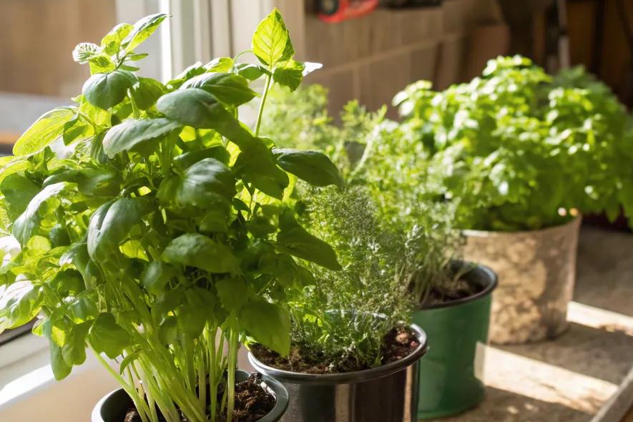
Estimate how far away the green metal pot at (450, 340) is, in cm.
129.3
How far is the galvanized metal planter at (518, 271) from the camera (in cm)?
150.0
